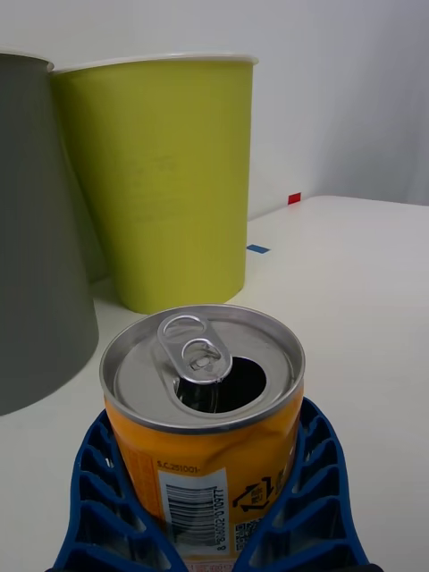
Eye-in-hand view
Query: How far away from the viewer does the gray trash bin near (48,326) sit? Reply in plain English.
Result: It's about 26.3 centimeters away.
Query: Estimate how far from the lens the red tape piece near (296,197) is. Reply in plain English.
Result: The camera is 71.9 centimeters from the red tape piece near (296,197).
